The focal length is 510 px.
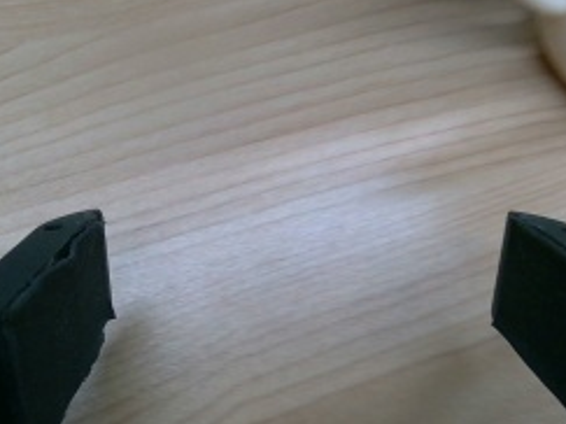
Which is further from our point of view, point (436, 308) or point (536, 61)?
point (536, 61)

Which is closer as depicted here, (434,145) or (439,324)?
(439,324)

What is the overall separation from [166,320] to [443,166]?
0.263ft

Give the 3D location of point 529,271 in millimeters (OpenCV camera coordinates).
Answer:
(40, 10, 85)

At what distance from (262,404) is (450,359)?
1.61 inches

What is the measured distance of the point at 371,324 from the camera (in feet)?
0.363

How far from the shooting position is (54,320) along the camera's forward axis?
70mm

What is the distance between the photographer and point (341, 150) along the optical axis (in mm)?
134

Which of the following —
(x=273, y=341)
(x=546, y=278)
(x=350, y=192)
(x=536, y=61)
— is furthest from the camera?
(x=536, y=61)

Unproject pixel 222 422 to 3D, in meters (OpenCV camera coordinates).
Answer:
(-0.012, 0.041, 0.098)

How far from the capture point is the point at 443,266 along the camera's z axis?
12.0 centimetres

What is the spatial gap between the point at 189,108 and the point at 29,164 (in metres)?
0.044

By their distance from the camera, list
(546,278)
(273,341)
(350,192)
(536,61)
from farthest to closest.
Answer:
(536,61), (350,192), (273,341), (546,278)

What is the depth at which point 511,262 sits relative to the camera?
9.0 cm

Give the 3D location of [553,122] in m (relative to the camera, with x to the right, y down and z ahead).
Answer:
(0.075, -0.025, 0.146)

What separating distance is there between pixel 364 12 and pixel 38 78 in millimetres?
101

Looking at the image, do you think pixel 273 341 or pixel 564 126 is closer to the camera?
pixel 273 341

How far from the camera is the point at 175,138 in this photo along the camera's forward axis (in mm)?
131

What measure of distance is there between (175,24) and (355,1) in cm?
5.9

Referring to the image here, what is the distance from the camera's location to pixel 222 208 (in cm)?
12.2

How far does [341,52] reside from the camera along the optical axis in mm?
153

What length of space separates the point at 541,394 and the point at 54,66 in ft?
0.479

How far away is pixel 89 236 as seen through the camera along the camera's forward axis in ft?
0.269
